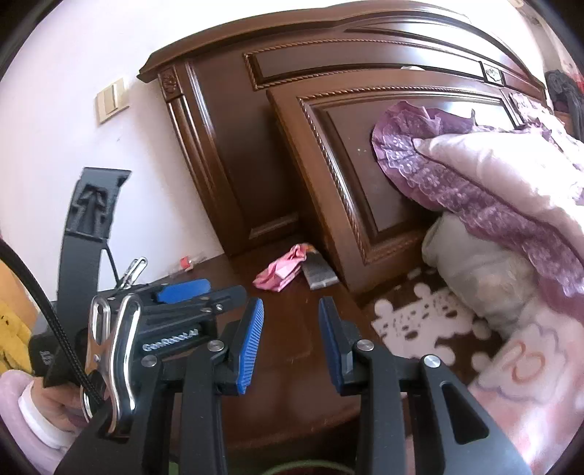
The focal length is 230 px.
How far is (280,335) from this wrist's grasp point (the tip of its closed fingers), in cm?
11.9

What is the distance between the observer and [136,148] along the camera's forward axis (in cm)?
36.1

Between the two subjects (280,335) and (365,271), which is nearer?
(280,335)

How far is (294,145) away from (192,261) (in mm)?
332

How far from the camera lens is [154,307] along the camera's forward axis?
0.382ft

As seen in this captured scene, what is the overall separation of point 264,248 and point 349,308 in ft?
0.83

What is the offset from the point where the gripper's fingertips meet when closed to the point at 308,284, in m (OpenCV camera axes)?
(0.021, 0.017, 0.166)

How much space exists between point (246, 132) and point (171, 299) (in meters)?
0.33

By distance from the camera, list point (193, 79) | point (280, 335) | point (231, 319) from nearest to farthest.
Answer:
point (280, 335), point (231, 319), point (193, 79)

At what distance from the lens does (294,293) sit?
0.29 meters

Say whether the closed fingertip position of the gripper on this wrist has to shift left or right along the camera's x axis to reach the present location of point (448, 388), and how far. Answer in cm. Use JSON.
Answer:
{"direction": "right", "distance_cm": 5.1}

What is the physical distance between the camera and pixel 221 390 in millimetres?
62

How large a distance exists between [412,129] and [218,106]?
1.138 feet

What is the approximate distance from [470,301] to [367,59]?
0.50 metres

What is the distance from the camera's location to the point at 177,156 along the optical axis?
391 millimetres

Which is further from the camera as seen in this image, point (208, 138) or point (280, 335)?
point (208, 138)

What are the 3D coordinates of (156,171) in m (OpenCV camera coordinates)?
(-0.285, -0.153, 0.392)

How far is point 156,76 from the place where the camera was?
0.29 metres

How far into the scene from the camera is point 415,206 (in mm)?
303

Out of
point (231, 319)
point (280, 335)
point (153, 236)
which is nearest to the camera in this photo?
point (280, 335)

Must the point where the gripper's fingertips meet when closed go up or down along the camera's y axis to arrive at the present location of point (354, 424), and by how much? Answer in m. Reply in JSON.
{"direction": "down", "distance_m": 0.106}

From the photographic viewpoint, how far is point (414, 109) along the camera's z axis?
0.26m

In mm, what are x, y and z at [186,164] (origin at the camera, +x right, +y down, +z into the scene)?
(-216, -164, 401)

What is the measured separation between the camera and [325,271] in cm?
30.4

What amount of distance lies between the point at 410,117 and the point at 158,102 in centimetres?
47.8

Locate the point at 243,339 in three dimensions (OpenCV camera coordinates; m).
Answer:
(-0.020, 0.038, 0.082)

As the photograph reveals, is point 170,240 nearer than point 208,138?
No
